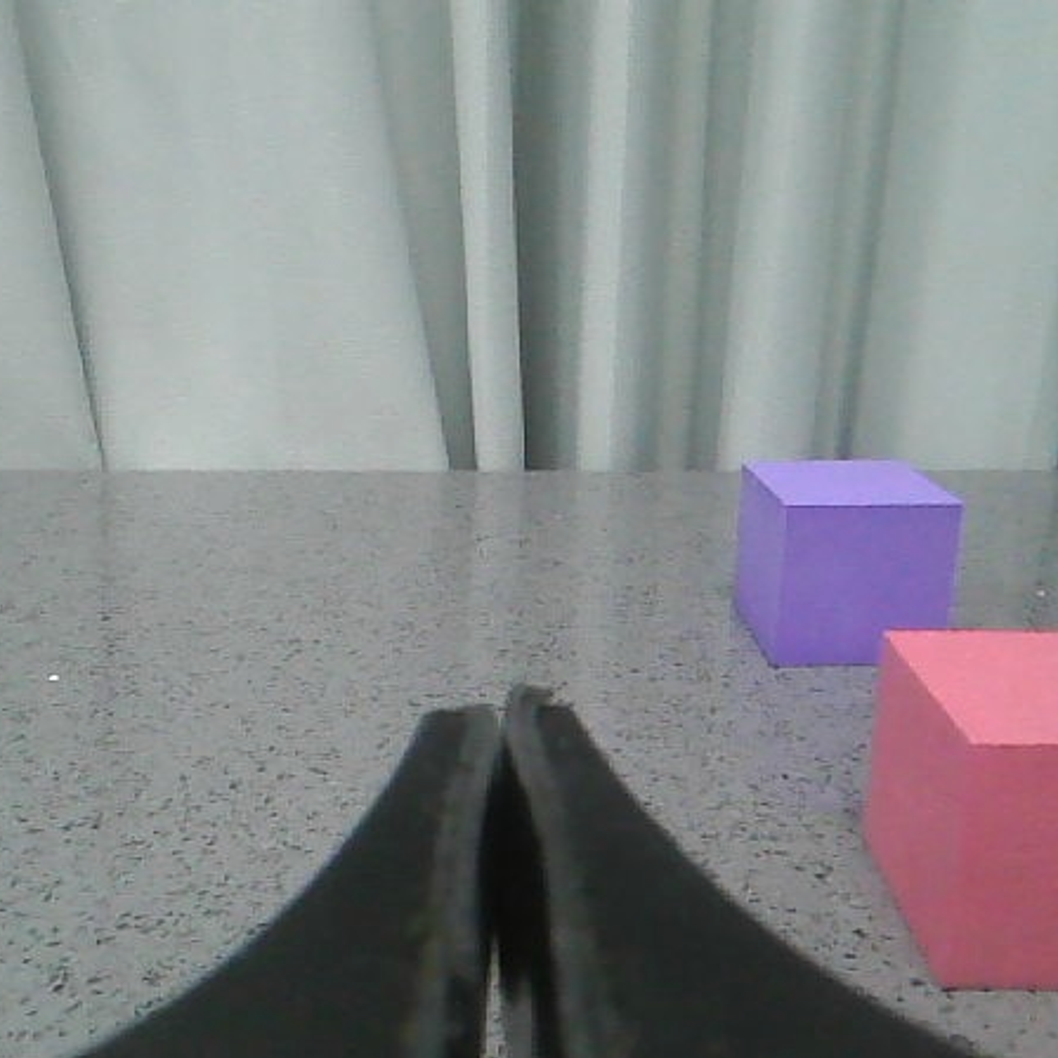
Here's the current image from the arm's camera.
Q: Any idea how wide the purple cube at [848, 549] is, in metres?
A: Roughly 0.079 m.
Q: I want the one farther from the camera, the purple cube at [848, 549] or the pink-red block at [1056, 801].
A: The purple cube.
